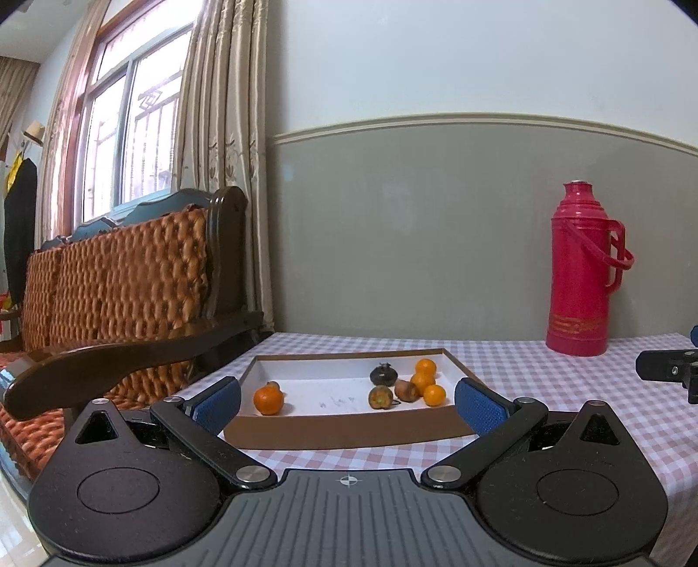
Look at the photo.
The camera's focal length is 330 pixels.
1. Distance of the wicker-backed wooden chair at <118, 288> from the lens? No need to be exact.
About 81 cm from the camera.
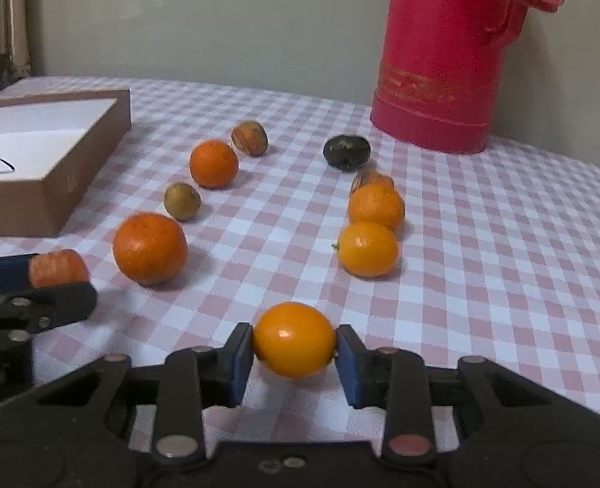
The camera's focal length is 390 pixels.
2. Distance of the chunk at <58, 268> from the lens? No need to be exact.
About 16 cm from the camera.
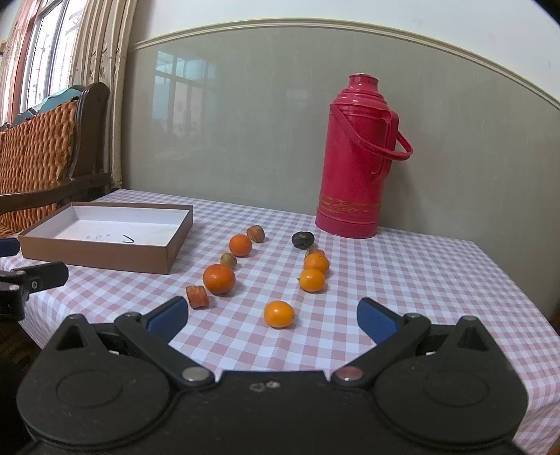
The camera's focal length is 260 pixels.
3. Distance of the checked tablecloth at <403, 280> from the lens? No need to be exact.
About 40 cm from the camera.
